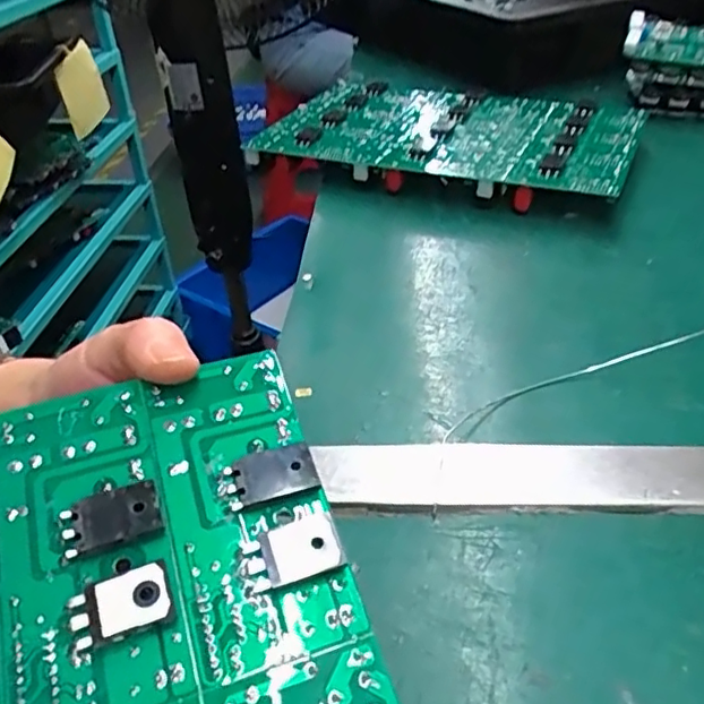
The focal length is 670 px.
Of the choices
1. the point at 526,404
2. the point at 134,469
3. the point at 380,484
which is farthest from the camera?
the point at 526,404

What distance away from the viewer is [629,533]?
26.0 centimetres

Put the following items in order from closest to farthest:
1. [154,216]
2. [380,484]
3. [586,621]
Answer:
[586,621], [380,484], [154,216]

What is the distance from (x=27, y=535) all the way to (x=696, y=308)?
0.348m

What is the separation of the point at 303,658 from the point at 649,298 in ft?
0.980

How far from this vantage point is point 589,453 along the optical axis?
0.289 metres

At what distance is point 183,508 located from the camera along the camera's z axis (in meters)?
0.189

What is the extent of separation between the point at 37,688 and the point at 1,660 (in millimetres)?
12

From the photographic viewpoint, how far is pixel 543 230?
18.07 inches

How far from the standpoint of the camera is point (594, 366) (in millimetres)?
332

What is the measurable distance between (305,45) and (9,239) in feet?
3.542

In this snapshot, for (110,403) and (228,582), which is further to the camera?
(110,403)

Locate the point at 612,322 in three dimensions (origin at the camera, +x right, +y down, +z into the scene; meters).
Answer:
(0.140, -0.016, 0.363)

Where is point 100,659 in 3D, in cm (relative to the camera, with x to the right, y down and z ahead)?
(-6.1, 7.5, 16.4)

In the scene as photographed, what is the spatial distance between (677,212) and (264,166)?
319mm

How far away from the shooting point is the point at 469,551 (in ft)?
0.853

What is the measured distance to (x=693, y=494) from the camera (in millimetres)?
267

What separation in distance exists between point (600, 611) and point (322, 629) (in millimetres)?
118

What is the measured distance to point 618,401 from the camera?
12.51 inches

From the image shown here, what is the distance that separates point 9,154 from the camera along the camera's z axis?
792mm

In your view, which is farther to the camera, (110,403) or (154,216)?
(154,216)

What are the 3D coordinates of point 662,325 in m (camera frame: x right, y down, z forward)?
(0.164, -0.014, 0.357)

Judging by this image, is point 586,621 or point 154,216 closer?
point 586,621
